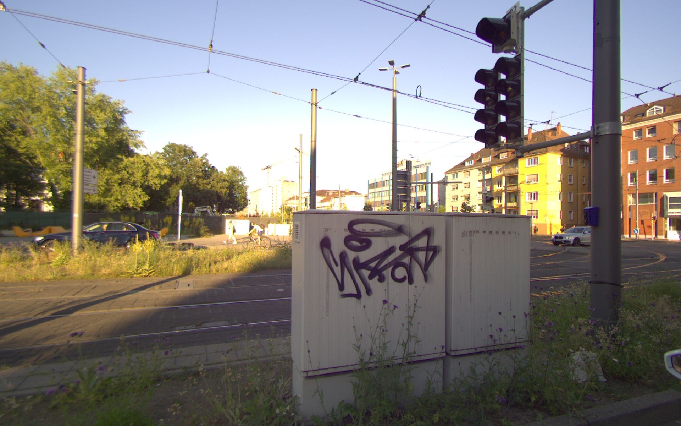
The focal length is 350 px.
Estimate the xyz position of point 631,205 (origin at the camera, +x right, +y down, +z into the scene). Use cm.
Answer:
(4407, -144, 5334)

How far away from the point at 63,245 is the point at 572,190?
7873 cm

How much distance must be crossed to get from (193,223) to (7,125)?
33380 millimetres

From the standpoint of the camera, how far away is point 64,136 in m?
45.4

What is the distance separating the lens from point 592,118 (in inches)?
149

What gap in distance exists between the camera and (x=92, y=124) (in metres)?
51.8

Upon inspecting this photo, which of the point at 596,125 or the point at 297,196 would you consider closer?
the point at 596,125

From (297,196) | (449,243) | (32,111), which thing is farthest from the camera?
(32,111)

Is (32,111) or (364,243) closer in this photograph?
(364,243)

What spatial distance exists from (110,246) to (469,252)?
49.2 feet

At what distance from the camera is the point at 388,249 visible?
2.54 meters

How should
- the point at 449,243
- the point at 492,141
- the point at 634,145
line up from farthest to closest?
the point at 634,145 > the point at 492,141 > the point at 449,243

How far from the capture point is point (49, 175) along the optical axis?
45.9 m

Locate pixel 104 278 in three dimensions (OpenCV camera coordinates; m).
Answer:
(-5.81, 1.48, 8.51)

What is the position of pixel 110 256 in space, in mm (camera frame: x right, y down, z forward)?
(-7999, 1354, 11985)

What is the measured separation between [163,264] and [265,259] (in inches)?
122

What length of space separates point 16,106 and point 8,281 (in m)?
49.1

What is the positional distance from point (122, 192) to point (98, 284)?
5249 centimetres

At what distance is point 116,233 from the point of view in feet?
48.7

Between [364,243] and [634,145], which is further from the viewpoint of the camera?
[634,145]

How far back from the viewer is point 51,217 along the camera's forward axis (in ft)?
126

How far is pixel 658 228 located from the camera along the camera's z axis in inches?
1981

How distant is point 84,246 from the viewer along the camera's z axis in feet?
37.8
